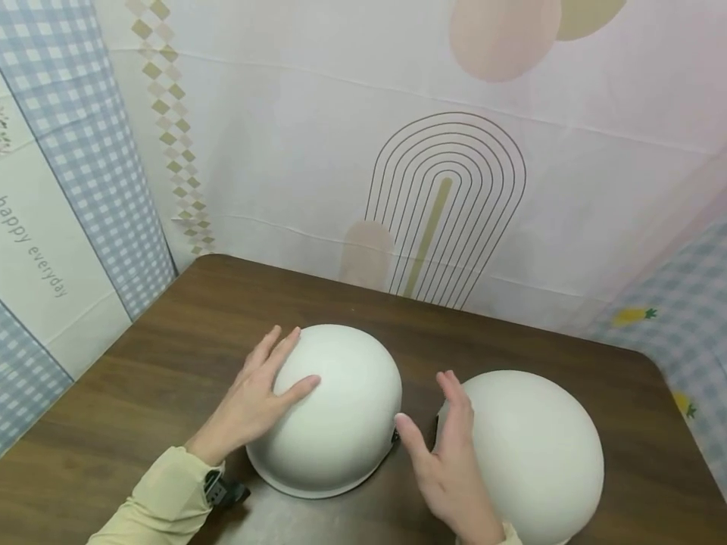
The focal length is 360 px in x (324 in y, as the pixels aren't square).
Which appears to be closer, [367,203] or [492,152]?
[492,152]

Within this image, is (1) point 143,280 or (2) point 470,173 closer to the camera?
(2) point 470,173

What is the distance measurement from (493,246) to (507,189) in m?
0.122

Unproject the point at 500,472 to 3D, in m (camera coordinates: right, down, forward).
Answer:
(0.149, 0.240, 0.383)

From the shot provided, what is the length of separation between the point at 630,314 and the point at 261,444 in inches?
27.79

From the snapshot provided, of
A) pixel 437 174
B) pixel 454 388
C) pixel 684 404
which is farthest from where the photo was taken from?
pixel 684 404

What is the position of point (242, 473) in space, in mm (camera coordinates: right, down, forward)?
(-155, 288, 477)

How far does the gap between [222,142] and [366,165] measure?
237 mm

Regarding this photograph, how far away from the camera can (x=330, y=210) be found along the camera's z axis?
661mm

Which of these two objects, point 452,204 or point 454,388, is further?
point 452,204

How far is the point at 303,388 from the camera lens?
42.4cm

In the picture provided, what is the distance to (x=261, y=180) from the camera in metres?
0.646

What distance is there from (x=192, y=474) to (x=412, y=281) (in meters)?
0.507

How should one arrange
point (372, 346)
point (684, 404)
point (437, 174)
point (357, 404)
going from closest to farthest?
1. point (357, 404)
2. point (372, 346)
3. point (437, 174)
4. point (684, 404)

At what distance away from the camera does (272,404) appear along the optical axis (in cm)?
40.9

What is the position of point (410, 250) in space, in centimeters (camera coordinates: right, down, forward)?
(9.1, -4.6, 68.7)

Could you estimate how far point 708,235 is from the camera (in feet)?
1.780

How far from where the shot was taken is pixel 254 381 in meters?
0.422

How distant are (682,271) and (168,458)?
0.808 meters

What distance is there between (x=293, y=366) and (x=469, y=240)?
0.387 m

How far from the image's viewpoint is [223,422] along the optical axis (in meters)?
0.393

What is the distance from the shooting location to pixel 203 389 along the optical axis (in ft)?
1.825

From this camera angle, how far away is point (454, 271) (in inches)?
27.64
